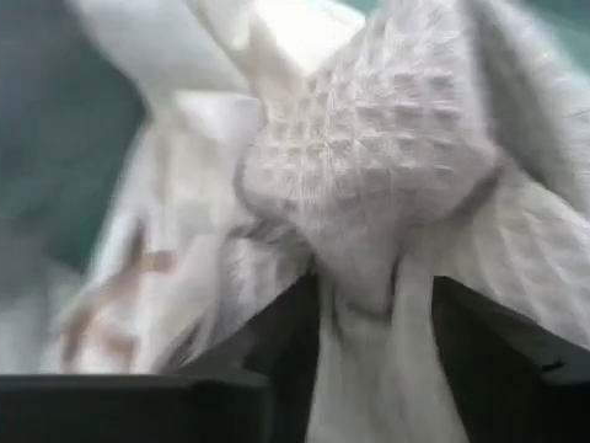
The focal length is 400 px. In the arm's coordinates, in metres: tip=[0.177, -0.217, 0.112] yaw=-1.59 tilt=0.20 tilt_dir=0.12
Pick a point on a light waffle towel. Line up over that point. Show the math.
Light waffle towel: at (366, 277)
Spot straight below the gripper: (374, 285)
Gap right in the picture ≈ -0.002 m
Gap up in the picture ≈ 0.002 m
Picture right, in the arm's axes = (cos(yaw), sin(yaw)) = (cos(-1.59), sin(-1.59)) = (-0.019, -1.000)
Picture up, in the arm's axes = (-sin(yaw), cos(yaw)) = (1.000, -0.019)
Move = gap right × picture right + gap up × picture up = -0.002 × (-0.019, -1.000) + 0.002 × (1.000, -0.019) = (0.002, 0.002) m
Goal = tip + move = (0.177, -0.217) + (0.002, 0.002) = (0.179, -0.215) m
Length of the move = √(0.002² + 0.002²) = 0.003 m
Lined up to begin with (within 0.02 m)? 0.003 < 0.02, so yes
